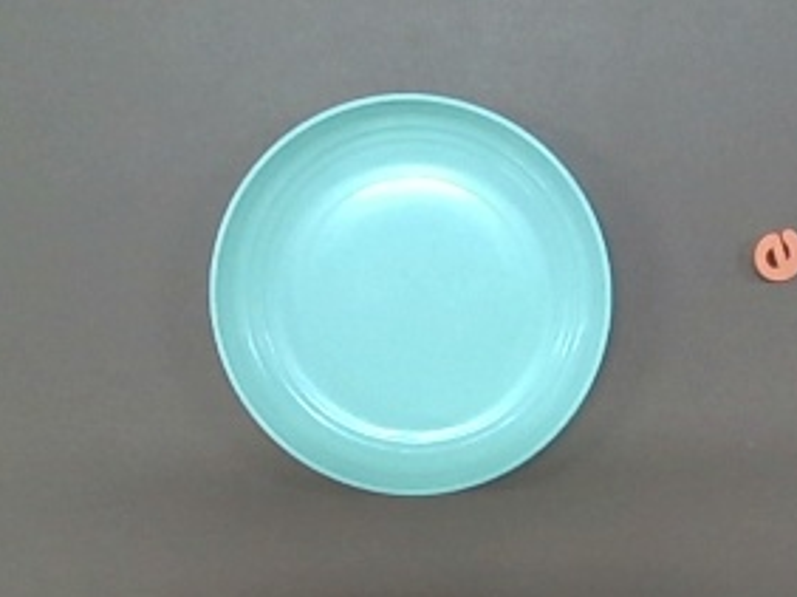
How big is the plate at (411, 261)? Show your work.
Physical size: about 19.7 cm
Edges: (409, 94), (409, 493)
Size in pixels = 493 - 94 = 399 px
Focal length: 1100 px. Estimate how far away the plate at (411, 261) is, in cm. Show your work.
Depth = focal length * physical size / size in pixels = 1100 * 19.7 / 399 = 54.3 cm
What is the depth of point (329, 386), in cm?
56.5
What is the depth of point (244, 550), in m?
0.59
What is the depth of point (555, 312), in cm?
55.7
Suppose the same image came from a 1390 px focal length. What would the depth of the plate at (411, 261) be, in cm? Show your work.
Depth = focal length * physical size / size in pixels = 1390 * 19.7 / 399 = 68.6 cm
